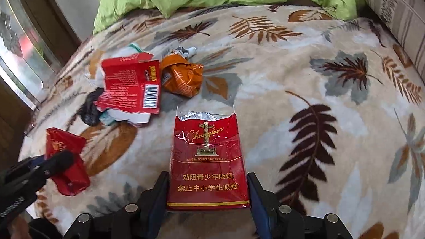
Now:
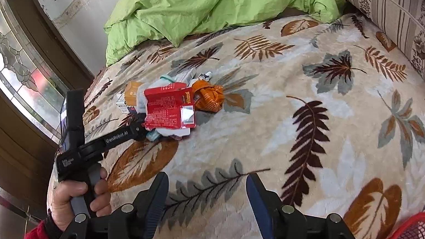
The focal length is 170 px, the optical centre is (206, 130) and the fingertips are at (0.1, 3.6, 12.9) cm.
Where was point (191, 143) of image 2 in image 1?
[151, 135]
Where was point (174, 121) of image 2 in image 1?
[132, 102]
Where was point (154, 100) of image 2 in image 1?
[112, 73]
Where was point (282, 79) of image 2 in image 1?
[283, 69]
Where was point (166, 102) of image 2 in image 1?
[125, 77]
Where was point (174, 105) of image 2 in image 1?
[136, 82]
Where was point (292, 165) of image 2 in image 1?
[279, 191]
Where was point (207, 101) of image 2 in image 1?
[179, 83]
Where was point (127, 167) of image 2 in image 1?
[81, 154]
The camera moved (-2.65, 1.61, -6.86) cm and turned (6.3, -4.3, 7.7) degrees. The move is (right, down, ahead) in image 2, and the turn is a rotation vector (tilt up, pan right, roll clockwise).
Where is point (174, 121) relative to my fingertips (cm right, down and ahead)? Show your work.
In image 1: (132, 102)
Lens distortion: too large to triangulate
Depth by eye ≈ 27.5 cm
Right of the camera ≈ -5.4 cm
Down from the camera ≈ -1.6 cm
Offset = (right, down, depth) − fingertips = (-5.4, -1.6, 27.5) − (0.1, 3.6, 12.9) = (-5.5, -5.2, 14.6) cm
Would the fingertips close on that exact spot? no
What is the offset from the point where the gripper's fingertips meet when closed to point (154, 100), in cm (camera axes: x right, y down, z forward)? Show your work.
In image 1: (112, 73)
Lens distortion: too large to triangulate
Depth by eye ≈ 26.5 cm
Right of the camera ≈ -8.6 cm
Down from the camera ≈ -5.0 cm
Offset = (right, down, depth) − fingertips = (-8.6, -5.0, 26.5) − (0.1, 3.6, 12.9) = (-8.7, -8.6, 13.6) cm
Would the fingertips close on that exact spot? no
